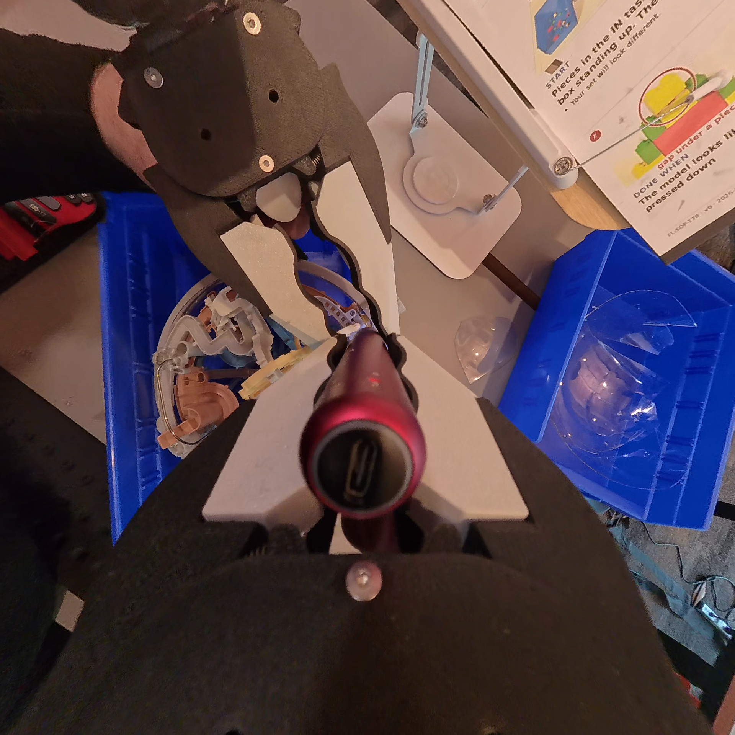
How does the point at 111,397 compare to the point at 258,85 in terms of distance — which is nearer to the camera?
the point at 258,85

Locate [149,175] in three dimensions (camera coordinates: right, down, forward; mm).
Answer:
(-87, -77, 123)

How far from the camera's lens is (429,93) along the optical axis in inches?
16.44

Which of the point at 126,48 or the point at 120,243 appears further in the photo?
the point at 120,243

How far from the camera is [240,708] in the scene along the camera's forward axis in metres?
0.038

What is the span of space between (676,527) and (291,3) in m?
2.458

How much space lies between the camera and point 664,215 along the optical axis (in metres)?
0.229

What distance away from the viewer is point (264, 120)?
12.2 centimetres

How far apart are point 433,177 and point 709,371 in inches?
16.09

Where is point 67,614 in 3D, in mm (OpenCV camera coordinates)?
(-278, 230, 286)

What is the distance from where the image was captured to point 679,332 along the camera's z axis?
0.413 meters

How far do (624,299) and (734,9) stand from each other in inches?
9.47

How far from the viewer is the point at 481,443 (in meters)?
0.079

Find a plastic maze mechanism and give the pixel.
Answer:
(206,358)

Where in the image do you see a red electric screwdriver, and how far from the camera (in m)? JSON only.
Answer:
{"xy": [361, 429], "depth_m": 0.053}

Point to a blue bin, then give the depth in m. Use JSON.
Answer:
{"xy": [123, 318], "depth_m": 0.244}

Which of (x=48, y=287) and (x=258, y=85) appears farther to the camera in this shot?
(x=48, y=287)

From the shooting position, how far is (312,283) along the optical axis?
0.807 feet

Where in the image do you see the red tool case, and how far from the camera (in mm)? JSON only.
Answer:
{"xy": [36, 222], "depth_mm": 307}

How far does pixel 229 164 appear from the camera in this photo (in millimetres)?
125

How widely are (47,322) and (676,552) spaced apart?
250.2cm

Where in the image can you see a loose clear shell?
(485, 350)
